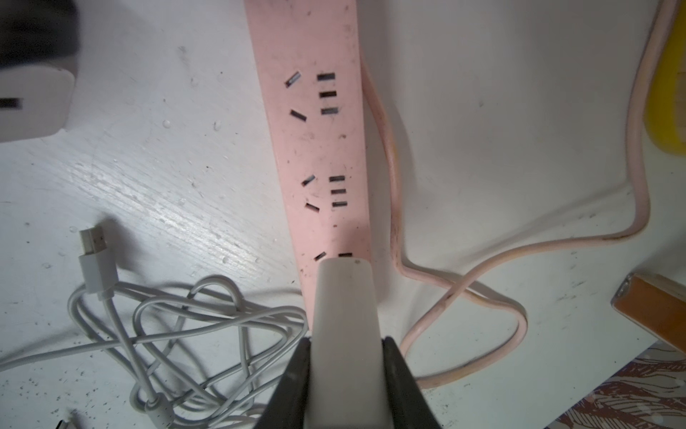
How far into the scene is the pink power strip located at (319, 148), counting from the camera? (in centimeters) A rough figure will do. around 11 centimeters
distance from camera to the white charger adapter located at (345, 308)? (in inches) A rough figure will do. around 4 inches
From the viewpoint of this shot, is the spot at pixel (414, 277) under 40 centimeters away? yep
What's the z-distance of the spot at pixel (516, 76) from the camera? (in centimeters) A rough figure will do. around 15 centimeters
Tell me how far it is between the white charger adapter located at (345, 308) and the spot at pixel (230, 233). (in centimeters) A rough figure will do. around 10 centimeters
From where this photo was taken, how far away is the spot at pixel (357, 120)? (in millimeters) around 109 millimeters
